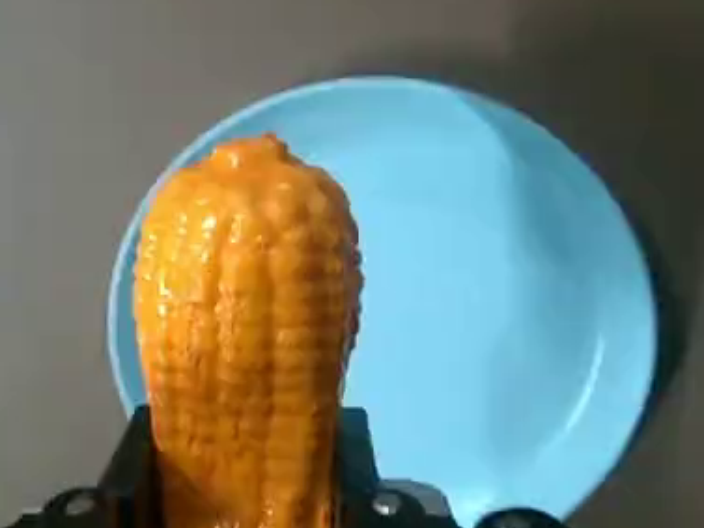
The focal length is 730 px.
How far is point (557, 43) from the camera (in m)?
0.232
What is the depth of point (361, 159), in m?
0.244
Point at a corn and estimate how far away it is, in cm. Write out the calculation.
Pixel: (247, 277)
Edges: (146, 383), (340, 383)
Size in pixels = 340 − 146 = 194 px
Physical size ≈ 3.4 cm
Depth = focal length × physical size / size in pixels = 730 × 3.4 / 194 = 12.8 cm
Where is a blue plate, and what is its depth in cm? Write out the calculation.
Pixel: (505, 355)
Edges: (314, 84), (603, 481)
Size in pixels = √((603 − 314)² + (481 − 84)²) = 491 px
Physical size ≈ 16.8 cm
Depth = focal length × physical size / size in pixels = 730 × 16.8 / 491 = 25.0 cm
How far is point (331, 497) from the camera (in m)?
0.127
